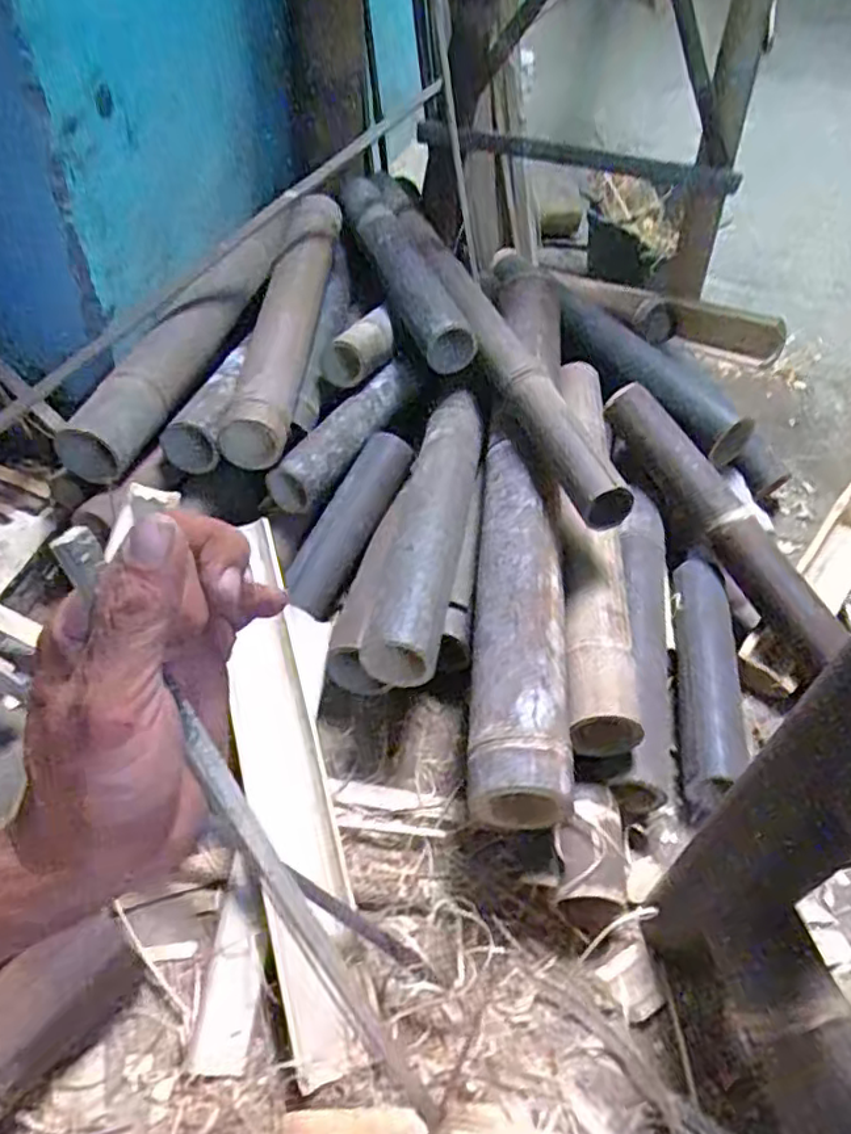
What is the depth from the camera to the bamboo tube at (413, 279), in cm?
95.9
